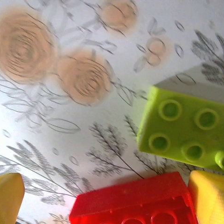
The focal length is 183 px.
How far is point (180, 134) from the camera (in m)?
0.089
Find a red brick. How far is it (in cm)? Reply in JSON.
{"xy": [133, 201], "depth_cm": 9.7}
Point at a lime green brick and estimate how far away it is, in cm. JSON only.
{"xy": [196, 133], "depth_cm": 8.8}
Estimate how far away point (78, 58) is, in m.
0.102
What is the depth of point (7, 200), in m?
0.080
